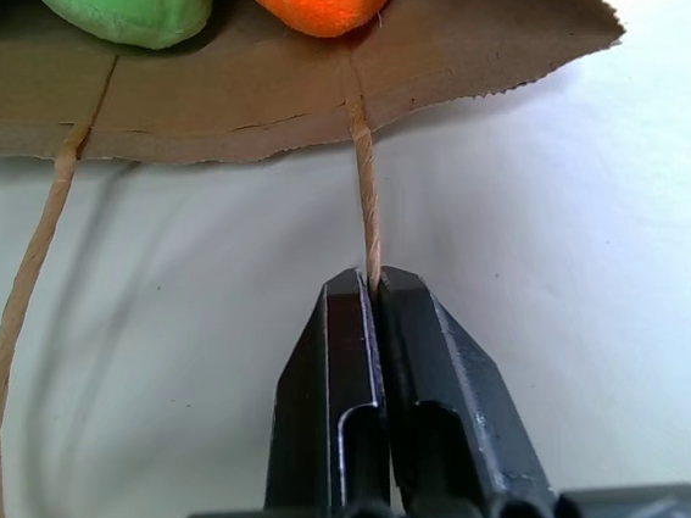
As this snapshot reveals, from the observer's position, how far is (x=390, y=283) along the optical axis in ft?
0.27

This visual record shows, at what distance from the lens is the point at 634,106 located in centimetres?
13.0

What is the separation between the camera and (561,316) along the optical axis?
0.339 ft

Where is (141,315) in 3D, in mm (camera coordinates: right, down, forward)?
(-46, 13, 107)

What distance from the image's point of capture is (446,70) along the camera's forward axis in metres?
0.12

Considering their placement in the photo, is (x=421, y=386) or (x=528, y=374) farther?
(x=528, y=374)

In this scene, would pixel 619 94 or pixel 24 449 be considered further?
pixel 619 94

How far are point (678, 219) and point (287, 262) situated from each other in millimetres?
92

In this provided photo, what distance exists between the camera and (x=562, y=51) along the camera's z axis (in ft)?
0.36

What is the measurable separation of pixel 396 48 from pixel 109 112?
7.5 centimetres

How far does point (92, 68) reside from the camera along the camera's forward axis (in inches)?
5.01

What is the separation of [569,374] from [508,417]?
4.1 centimetres

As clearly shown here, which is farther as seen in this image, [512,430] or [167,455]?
[167,455]

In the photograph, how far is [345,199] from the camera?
119 mm

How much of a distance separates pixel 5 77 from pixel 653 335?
0.556 feet

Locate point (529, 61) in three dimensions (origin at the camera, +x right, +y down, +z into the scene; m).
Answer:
(0.042, -0.045, 0.111)

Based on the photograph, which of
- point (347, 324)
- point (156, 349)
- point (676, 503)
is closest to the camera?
point (676, 503)

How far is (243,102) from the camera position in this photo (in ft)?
0.40

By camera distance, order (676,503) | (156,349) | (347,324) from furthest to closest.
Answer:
(156,349), (347,324), (676,503)

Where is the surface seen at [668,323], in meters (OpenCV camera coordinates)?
(0.067, 0.013, 0.102)

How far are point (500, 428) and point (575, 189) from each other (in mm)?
77

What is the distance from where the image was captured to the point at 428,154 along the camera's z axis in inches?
4.94

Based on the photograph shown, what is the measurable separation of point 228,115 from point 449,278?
6.9cm
